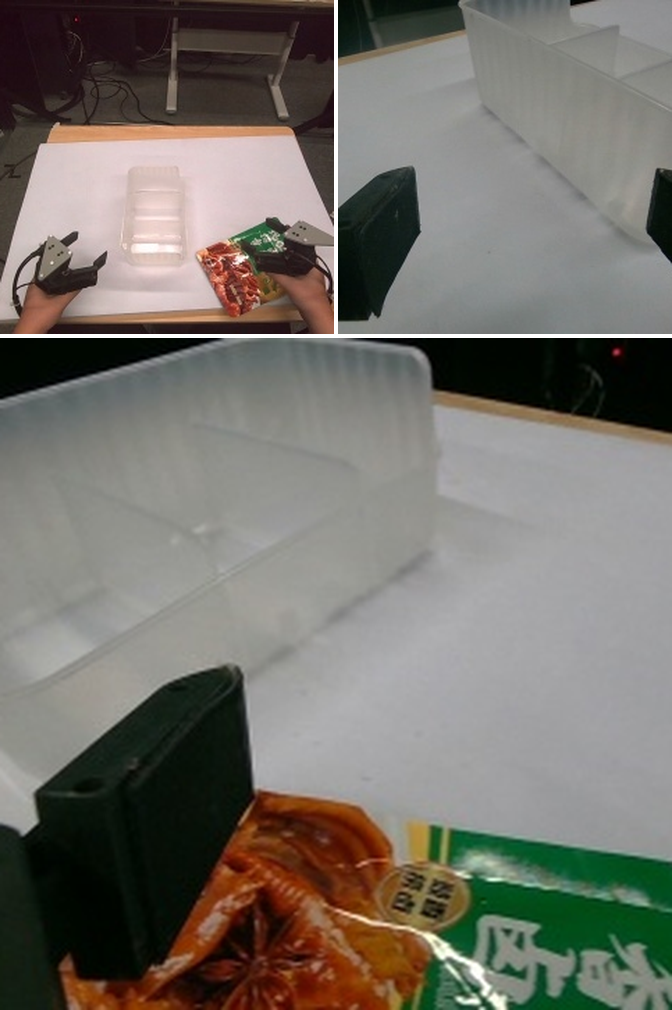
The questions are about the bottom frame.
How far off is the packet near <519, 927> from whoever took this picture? 15.1 centimetres
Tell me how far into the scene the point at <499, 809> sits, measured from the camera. 19.0 centimetres
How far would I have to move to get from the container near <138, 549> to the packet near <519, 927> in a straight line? 21.7 centimetres
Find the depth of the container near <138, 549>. 27.8 centimetres
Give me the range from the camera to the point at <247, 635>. 25.0 centimetres
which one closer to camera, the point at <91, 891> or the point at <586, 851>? the point at <91, 891>
